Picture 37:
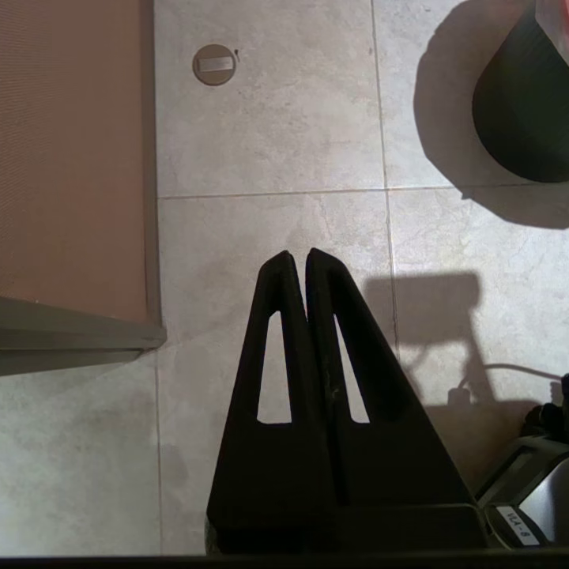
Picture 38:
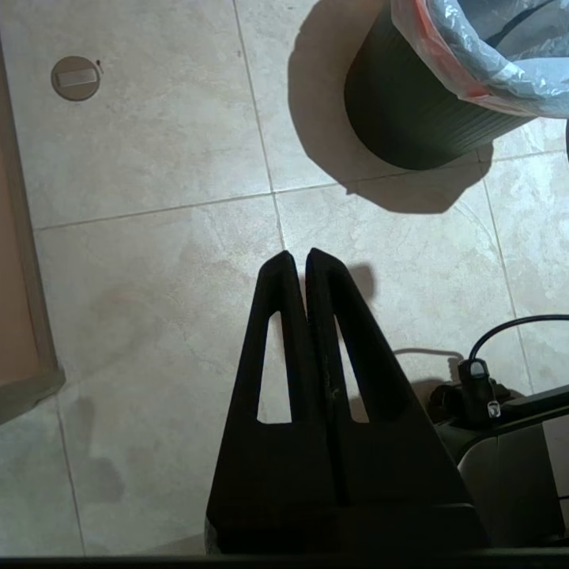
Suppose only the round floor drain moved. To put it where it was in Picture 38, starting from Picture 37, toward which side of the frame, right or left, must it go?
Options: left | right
left
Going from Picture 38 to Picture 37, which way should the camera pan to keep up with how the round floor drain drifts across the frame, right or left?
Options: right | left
right
